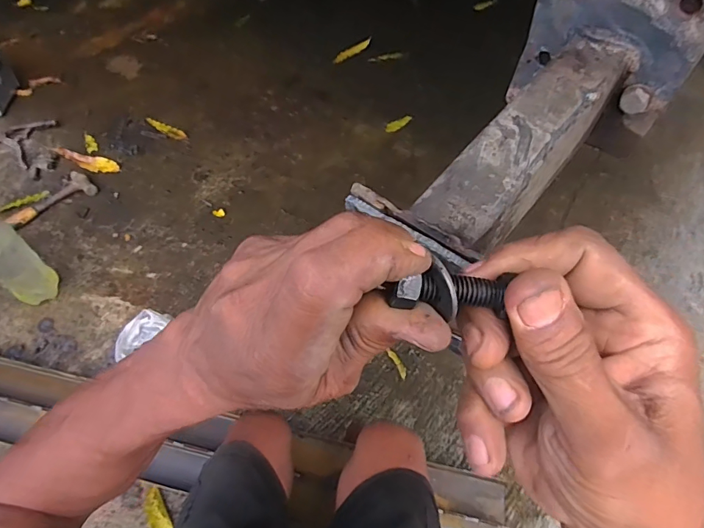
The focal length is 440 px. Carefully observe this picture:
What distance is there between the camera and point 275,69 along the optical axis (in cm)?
143.2

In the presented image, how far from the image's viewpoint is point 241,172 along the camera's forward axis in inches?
45.87

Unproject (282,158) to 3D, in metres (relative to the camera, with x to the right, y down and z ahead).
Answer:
(-0.192, -0.287, 1.211)

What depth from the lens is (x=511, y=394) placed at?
0.17m

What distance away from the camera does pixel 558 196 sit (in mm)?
1320

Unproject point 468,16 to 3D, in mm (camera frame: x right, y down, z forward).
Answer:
(425, -909, 1683)

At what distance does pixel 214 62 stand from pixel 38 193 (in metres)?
0.65

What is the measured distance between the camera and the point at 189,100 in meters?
1.32

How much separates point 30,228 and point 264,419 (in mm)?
784

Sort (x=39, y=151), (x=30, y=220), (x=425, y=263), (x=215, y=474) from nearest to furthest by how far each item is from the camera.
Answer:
(x=425, y=263)
(x=215, y=474)
(x=30, y=220)
(x=39, y=151)

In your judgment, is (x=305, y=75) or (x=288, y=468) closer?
(x=288, y=468)

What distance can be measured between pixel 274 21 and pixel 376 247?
1.71 meters

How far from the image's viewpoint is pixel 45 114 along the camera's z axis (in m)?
1.25

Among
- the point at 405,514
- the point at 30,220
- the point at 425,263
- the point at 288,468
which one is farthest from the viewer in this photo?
the point at 30,220

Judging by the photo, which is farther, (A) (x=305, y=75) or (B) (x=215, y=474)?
(A) (x=305, y=75)

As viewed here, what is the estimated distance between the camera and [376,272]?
0.438ft

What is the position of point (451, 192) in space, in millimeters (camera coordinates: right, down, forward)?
(66, -47, 301)

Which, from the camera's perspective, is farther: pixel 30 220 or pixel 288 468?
pixel 30 220

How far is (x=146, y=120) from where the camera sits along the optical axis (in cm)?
127.0

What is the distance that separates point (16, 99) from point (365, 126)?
1024 millimetres

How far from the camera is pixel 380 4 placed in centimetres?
173.9

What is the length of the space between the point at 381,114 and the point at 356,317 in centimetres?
134.3

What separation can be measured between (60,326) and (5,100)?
75.9 centimetres
